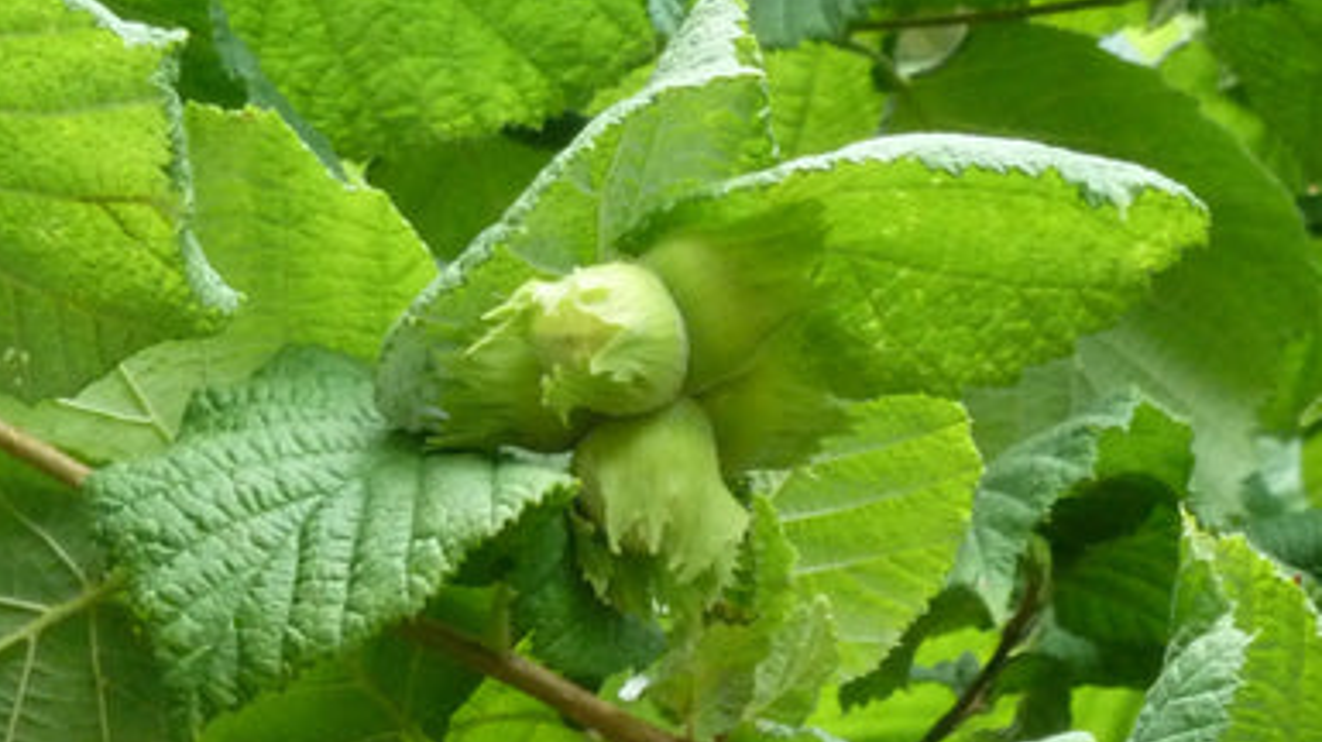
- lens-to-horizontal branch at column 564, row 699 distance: 61 cm
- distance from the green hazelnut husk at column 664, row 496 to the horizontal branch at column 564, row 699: 5 cm
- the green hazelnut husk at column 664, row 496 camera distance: 57 cm
